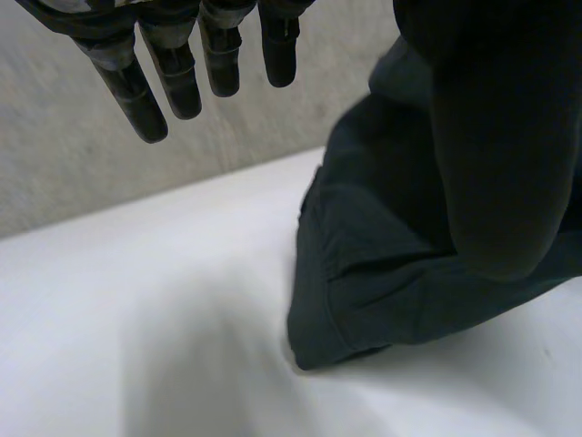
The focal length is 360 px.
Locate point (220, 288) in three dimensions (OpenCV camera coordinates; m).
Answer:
(-0.079, 0.074, 0.396)

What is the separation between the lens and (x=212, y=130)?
637 mm

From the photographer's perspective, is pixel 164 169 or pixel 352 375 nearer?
pixel 352 375

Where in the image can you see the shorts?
[392,254]

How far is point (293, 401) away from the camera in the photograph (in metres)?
0.28

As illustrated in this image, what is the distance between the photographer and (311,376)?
0.30 m

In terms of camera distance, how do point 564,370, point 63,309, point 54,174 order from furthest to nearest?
point 54,174
point 63,309
point 564,370

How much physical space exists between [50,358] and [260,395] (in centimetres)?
21.6

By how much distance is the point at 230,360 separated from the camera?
0.32 m

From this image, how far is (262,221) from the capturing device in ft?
1.63

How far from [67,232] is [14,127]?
0.17 metres

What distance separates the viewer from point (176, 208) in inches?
22.20

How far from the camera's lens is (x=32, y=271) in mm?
458

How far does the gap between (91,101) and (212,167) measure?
0.704 feet

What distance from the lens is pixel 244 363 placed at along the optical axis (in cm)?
31.7

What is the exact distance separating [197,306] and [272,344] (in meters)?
0.10

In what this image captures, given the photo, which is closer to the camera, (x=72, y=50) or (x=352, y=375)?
(x=352, y=375)

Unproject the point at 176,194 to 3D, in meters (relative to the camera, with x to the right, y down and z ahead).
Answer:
(-0.198, -0.047, 0.614)
